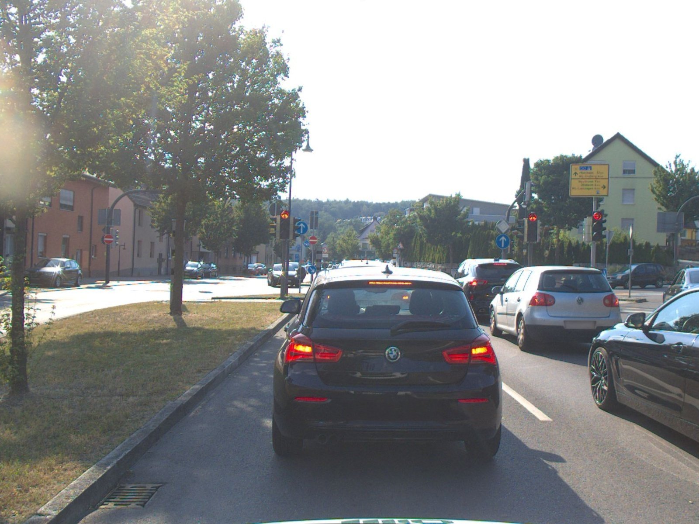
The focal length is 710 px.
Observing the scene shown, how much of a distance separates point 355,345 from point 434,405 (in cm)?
69

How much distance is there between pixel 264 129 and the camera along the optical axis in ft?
53.0

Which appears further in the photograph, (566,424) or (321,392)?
(566,424)

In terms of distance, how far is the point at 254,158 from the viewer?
16.9 m

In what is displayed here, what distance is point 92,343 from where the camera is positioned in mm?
11794

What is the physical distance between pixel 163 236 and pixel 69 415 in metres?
57.3

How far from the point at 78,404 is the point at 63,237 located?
4470 centimetres

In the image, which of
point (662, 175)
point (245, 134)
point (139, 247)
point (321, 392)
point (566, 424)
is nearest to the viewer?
point (321, 392)

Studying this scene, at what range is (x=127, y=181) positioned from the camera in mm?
15746

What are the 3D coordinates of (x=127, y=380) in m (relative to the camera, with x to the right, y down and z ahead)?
(-2.49, 1.27, 7.94)

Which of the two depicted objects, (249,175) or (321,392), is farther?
(249,175)

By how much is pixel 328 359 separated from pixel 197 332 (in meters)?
9.17

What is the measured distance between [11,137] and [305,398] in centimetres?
367

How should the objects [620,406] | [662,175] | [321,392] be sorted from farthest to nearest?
[662,175] > [620,406] > [321,392]

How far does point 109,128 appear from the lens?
6563 millimetres

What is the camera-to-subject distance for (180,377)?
8145mm

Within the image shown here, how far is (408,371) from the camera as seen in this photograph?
4755 mm

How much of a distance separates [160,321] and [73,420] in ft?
33.1

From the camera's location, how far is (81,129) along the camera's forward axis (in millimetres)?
6357

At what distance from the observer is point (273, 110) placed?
1686cm

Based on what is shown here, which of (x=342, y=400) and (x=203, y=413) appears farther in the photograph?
(x=203, y=413)

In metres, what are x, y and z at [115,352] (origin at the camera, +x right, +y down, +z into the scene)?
(-3.53, 1.30, 10.70)

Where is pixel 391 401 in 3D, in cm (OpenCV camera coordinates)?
(29, 93, 492)
